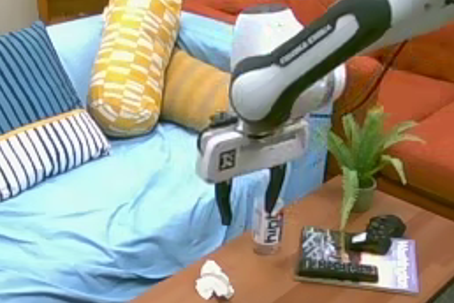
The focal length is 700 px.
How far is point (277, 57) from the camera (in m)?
0.858
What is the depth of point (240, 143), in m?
1.066
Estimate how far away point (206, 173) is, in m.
1.059
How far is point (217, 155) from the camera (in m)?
1.052
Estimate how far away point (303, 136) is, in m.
1.132
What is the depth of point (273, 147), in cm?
111.0
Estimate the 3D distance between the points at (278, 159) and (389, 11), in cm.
38.8
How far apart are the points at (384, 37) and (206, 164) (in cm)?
34.9
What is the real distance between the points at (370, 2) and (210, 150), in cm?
34.7
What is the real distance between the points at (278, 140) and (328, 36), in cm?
31.4
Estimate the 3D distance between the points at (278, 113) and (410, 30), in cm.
18.8
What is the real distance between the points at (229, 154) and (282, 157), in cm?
10.8
